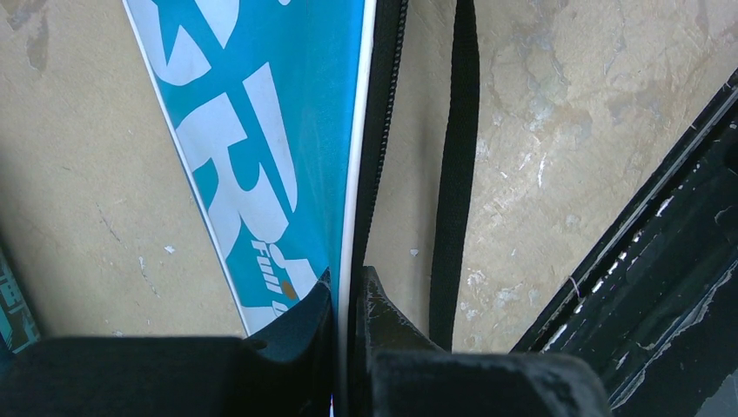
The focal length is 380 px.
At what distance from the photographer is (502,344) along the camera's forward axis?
26.0cm

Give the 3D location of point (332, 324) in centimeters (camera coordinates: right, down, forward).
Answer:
(-1.1, 2.8, 9.4)

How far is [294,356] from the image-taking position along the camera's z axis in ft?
0.209

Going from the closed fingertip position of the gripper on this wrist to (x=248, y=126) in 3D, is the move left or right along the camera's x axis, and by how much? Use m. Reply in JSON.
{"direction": "left", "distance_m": 0.059}

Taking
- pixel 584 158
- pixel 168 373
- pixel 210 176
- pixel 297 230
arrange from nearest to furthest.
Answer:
pixel 168 373 → pixel 297 230 → pixel 210 176 → pixel 584 158

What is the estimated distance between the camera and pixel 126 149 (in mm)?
244

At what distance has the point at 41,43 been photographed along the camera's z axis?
0.237 meters

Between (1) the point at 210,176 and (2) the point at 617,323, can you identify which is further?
(2) the point at 617,323

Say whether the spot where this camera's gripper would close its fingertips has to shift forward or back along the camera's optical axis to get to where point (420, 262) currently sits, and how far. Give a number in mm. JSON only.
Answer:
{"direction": "forward", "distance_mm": 106}

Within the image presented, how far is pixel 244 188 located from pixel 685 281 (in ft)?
0.967

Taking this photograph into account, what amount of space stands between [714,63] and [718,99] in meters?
0.023

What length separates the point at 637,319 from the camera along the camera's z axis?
255mm

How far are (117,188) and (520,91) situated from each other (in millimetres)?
275

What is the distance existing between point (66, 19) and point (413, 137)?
0.768ft

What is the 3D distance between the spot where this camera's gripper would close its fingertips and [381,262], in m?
0.106

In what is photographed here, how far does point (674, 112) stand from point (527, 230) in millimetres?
125

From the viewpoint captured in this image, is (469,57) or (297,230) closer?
(297,230)

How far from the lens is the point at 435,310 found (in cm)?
25.7

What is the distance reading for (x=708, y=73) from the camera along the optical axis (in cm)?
24.4

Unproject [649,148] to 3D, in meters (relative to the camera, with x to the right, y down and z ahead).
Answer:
(0.185, -0.042, 0.249)

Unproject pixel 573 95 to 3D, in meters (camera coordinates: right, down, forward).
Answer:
(0.131, -0.077, 0.245)

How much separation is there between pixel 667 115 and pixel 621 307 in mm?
132

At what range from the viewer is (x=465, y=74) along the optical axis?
0.242 m

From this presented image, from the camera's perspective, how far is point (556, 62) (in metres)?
0.242

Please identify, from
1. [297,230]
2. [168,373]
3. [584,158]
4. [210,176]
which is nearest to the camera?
[168,373]

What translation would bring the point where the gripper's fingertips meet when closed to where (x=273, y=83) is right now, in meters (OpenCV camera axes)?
(-0.041, -0.087, 0.031)
